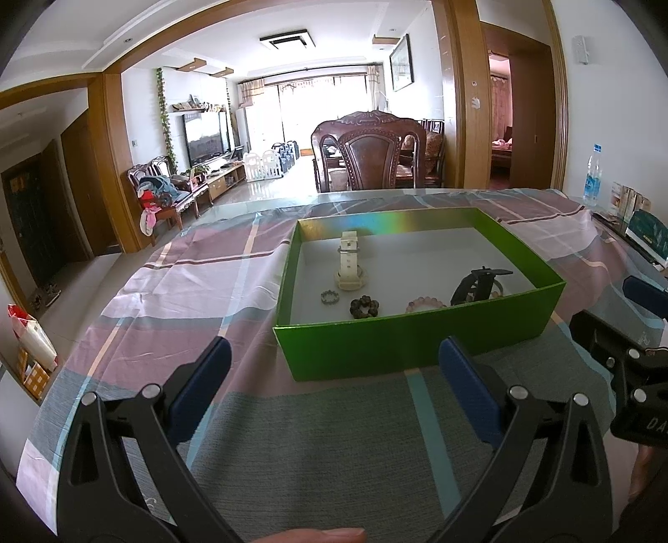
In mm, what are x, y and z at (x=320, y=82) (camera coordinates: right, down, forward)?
(-316, -3915, 4500)

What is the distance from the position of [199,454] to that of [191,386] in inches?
5.95

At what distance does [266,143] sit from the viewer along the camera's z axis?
5.087 metres

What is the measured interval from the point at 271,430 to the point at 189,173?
3700 mm

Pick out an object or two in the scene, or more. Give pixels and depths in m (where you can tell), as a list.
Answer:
- table (292, 438): 0.168 m
- white watch (348, 262): 0.291 m
- ring (329, 298)
- pink bead bracelet (424, 303)
- dark bead bracelet (364, 305)
- green box (417, 346): 0.196 m

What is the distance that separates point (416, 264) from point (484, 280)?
0.150m

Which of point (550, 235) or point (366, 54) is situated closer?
point (550, 235)

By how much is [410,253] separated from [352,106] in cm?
551.3

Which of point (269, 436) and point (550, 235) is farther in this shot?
point (550, 235)

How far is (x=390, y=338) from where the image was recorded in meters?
0.188

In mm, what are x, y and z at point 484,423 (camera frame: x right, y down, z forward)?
(48, 50, 60)

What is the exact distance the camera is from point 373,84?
4.490 meters

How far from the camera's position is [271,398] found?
0.201 m

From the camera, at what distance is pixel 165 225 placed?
274.6 cm

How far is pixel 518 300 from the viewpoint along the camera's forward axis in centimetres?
17.8

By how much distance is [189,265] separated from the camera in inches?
16.53

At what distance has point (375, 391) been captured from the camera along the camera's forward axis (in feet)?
0.662
